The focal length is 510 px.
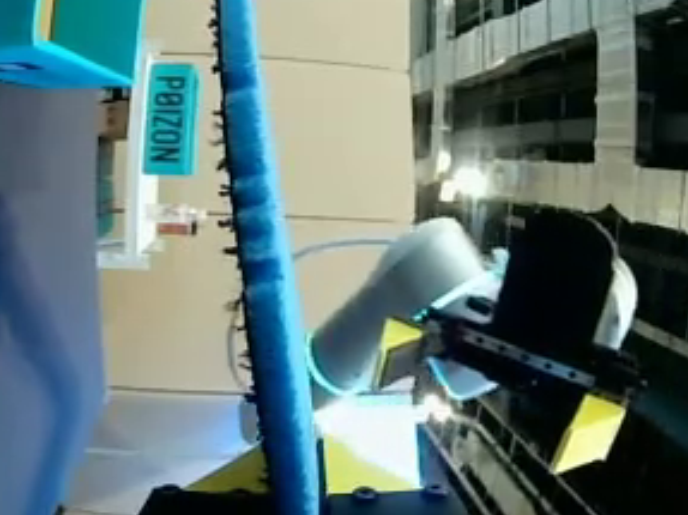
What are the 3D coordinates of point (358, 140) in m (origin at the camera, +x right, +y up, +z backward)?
(0.073, 0.570, -2.422)

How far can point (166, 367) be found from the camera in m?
2.146

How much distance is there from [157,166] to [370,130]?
113.2cm

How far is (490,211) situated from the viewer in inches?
266.03

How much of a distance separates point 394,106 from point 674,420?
12.412 feet

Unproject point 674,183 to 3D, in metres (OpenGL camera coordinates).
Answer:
(3.111, 0.666, -3.985)

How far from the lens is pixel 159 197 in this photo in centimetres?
210.6

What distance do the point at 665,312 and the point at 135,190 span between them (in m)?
4.693

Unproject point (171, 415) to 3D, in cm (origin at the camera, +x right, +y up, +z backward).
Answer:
(-78.4, -73.4, -216.0)

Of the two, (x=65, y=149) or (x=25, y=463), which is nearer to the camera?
(x=25, y=463)

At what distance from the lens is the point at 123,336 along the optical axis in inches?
82.63

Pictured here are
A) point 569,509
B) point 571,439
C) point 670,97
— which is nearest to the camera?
point 571,439

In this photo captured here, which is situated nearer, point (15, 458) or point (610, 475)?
point (15, 458)

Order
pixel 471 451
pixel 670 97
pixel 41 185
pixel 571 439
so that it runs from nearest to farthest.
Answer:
1. pixel 571 439
2. pixel 41 185
3. pixel 670 97
4. pixel 471 451

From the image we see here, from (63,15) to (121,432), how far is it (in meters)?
2.053

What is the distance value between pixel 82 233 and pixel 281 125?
1.616m

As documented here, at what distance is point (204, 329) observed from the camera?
217.6 cm

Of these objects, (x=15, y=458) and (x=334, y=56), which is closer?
(x=15, y=458)

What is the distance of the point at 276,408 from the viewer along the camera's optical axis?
0.241ft

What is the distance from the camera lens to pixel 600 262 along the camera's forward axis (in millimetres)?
265

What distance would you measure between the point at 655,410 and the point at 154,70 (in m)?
4.783

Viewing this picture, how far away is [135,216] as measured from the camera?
64.21 inches

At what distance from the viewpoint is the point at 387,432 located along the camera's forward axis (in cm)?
213.8
